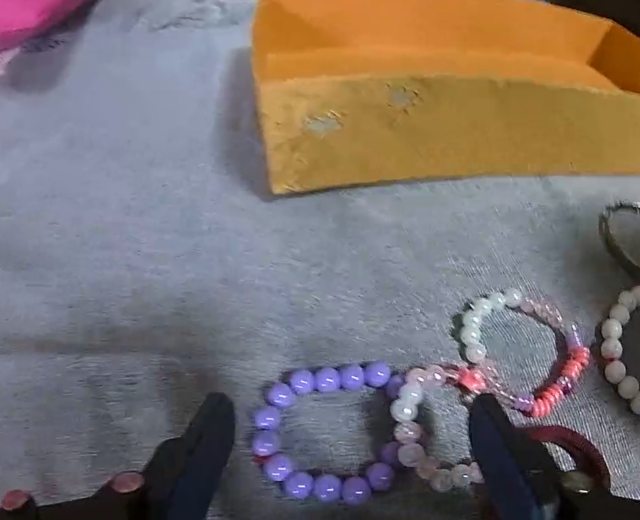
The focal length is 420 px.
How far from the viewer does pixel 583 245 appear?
0.598ft

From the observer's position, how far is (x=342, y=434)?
0.133 metres

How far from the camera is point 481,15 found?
31.3cm

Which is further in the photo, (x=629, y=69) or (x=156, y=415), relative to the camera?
(x=629, y=69)

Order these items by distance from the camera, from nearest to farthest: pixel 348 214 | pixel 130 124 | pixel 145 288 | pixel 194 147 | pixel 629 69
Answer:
pixel 145 288
pixel 348 214
pixel 194 147
pixel 130 124
pixel 629 69

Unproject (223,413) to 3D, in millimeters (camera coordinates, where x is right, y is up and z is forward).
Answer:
(-26, -40, 103)

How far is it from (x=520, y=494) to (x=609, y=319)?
121 millimetres

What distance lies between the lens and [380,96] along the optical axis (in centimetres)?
17.0

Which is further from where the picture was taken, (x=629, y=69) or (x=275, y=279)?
(x=629, y=69)

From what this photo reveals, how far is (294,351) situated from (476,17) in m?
0.338

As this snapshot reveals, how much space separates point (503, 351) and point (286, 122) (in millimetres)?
132

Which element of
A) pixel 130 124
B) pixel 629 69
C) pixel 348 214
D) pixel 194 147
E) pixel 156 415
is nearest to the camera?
pixel 156 415

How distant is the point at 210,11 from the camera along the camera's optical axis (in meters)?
0.412

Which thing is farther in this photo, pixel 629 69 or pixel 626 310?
pixel 629 69

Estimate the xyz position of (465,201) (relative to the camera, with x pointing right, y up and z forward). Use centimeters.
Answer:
(7.5, 3.1, 20.3)

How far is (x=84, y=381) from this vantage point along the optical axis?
14.7 centimetres

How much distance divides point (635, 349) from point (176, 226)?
0.229 m

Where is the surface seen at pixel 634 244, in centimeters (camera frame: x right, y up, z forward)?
(17.3, 1.2, 18.1)

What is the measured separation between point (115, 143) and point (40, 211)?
7.3 cm

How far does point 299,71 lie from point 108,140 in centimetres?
15.5

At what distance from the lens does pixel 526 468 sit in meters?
0.070

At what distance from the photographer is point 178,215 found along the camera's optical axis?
20.9cm

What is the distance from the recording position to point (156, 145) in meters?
0.254
